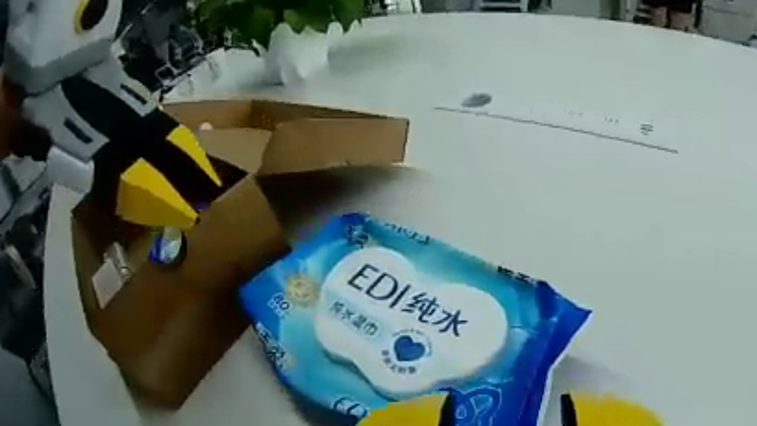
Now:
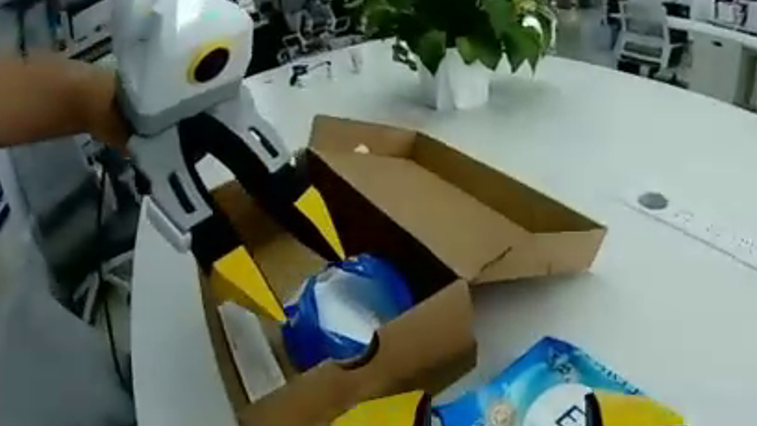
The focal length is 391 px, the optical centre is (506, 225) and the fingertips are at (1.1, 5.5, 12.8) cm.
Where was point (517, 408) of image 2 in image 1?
[317, 281]
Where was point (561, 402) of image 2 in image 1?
[355, 265]
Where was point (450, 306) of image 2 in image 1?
[246, 204]
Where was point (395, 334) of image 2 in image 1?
[199, 231]
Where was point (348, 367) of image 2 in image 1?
[170, 267]
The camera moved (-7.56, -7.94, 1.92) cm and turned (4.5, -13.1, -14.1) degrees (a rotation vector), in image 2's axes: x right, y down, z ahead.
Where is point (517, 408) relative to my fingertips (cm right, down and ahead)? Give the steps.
Match in image 1: (317, 281)
Lens distortion: too large to triangulate
Depth by eye ≈ 21.0 cm
Right of the camera ≈ 0.6 cm
Down from the camera ≈ 10.7 cm
From the fingertips = (right, down, depth) - fingertips = (0.6, 10.7, 21.0) - (1.1, 5.5, 12.8) = (-0.5, 5.2, 8.2) cm
If I closed now, would that point be between the fingertips? no
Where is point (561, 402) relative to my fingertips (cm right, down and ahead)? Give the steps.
Match in image 1: (355, 265)
Lens distortion: too large to triangulate
Depth by eye ≈ 21.1 cm
Right of the camera ≈ 3.2 cm
Down from the camera ≈ 10.4 cm
From the fingertips = (right, down, depth) - fingertips = (3.2, 10.4, 21.1) - (1.1, 5.5, 12.8) = (2.1, 4.9, 8.3) cm
If I closed now, would that point be between the fingertips? no
